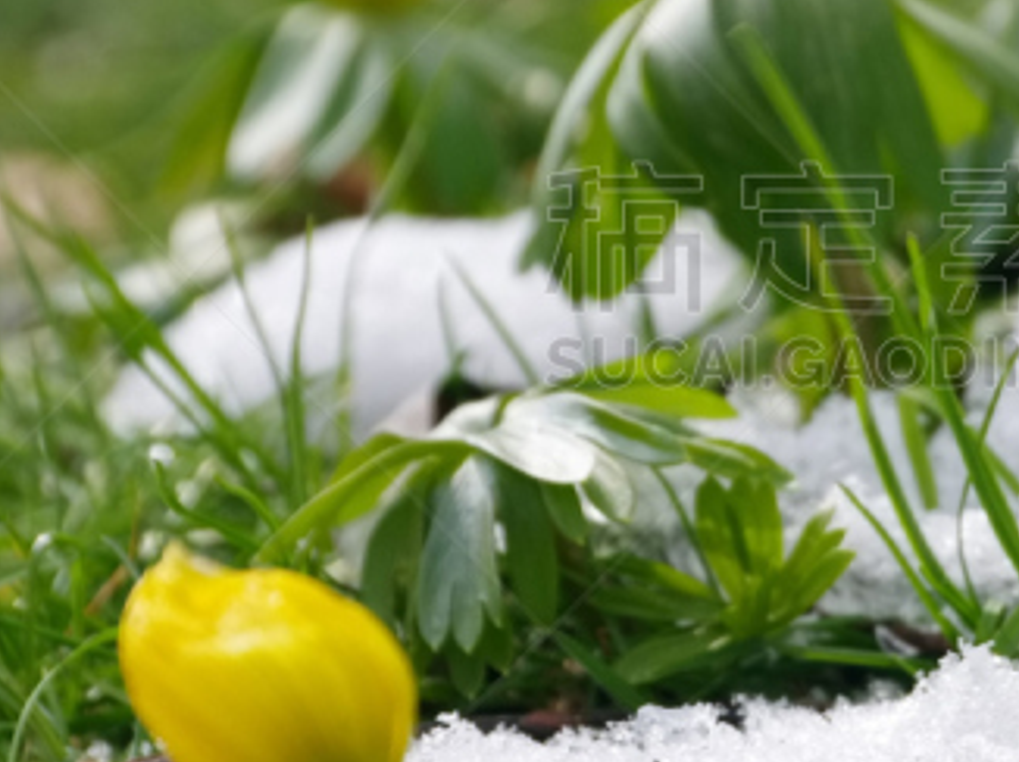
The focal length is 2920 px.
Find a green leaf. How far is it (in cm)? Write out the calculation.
Position in the image: (739, 113)
Edges: (639, 32), (942, 173)
Apparent size = sqrt((942 - 639)^2 + (173 - 32)^2) = 334 px
Real size ≈ 3.3 cm
Distance = focal length * real size / apparent size = 2920 * 3.3 / 334 = 28.9 cm
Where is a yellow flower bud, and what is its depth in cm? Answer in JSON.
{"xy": [267, 691], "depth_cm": 19.8}
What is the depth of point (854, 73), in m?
0.286
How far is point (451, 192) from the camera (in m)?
0.345
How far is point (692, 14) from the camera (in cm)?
28.7
